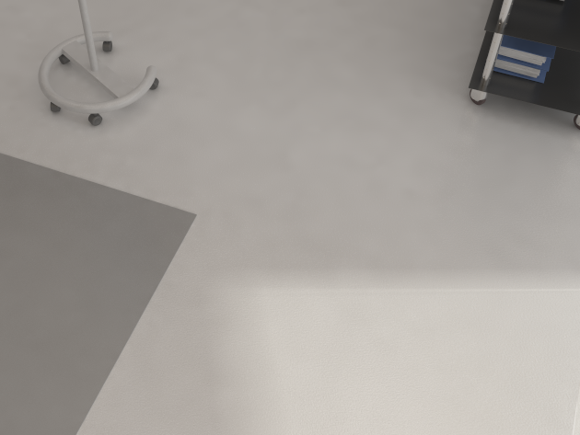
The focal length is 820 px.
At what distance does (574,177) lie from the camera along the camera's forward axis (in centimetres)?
351

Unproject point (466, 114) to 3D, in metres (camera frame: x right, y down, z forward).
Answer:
(0.79, -0.47, 3.72)

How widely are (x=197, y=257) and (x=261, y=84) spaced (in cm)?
103

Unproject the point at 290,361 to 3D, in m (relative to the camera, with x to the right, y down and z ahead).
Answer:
(0.00, 0.51, 2.91)

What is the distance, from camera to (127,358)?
289 cm

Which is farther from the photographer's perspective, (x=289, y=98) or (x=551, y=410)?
(x=289, y=98)

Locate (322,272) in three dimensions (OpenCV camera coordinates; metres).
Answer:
(0.12, 0.21, 3.15)

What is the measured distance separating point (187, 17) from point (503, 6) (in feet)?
5.20

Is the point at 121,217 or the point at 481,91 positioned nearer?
the point at 121,217

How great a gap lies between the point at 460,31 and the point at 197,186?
162 centimetres

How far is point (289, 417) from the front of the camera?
2784 millimetres

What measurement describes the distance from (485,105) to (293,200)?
1051 mm

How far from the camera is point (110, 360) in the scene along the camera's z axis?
2874 millimetres

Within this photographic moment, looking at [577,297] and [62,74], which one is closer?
[577,297]

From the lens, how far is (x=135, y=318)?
2.99 metres

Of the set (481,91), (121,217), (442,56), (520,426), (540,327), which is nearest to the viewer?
(520,426)

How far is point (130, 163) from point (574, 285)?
6.01 feet

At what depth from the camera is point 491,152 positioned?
3.58 metres

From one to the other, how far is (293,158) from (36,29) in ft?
5.06

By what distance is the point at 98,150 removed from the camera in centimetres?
350

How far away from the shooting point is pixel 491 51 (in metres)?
3.50

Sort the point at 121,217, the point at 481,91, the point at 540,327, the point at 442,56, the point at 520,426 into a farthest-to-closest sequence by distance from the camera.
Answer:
the point at 442,56, the point at 481,91, the point at 121,217, the point at 540,327, the point at 520,426

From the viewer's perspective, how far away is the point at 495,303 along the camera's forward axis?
3.11m
